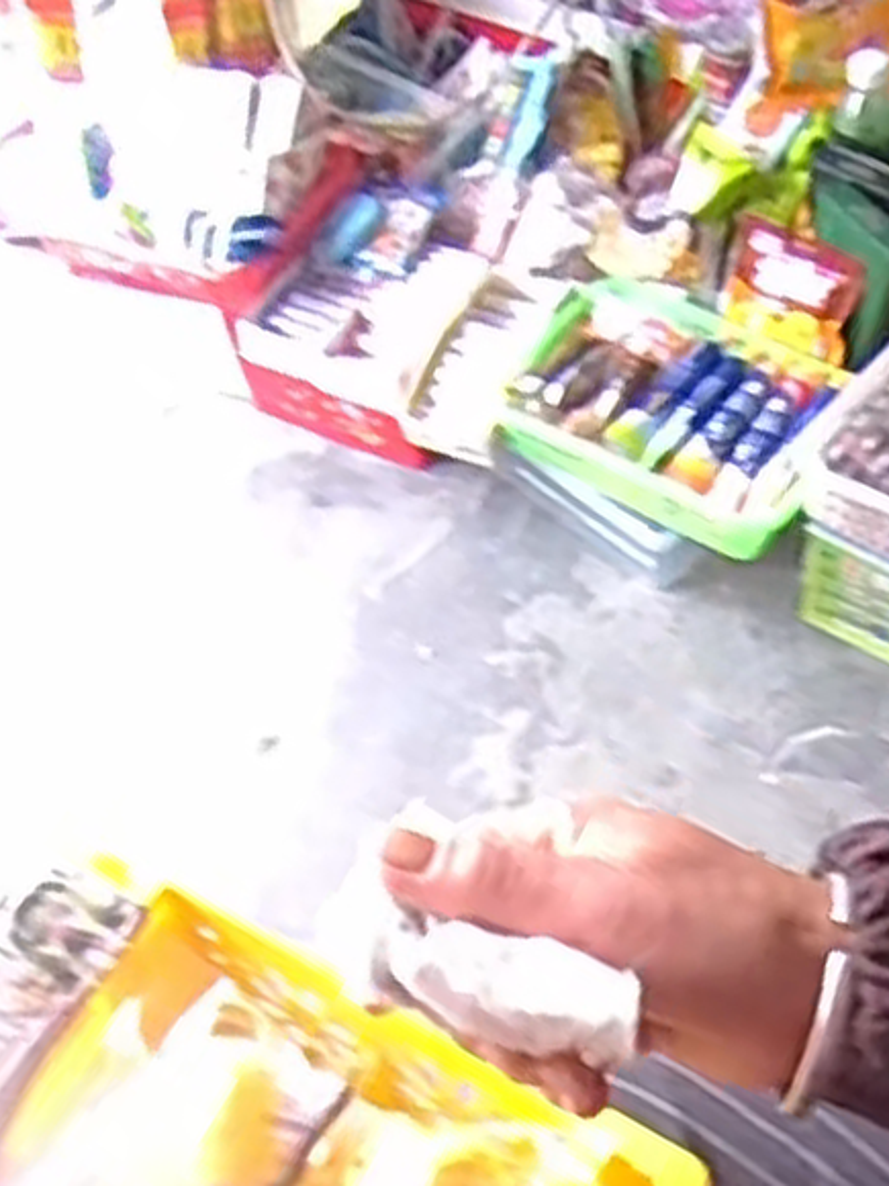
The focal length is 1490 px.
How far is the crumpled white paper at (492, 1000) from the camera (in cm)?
34.7
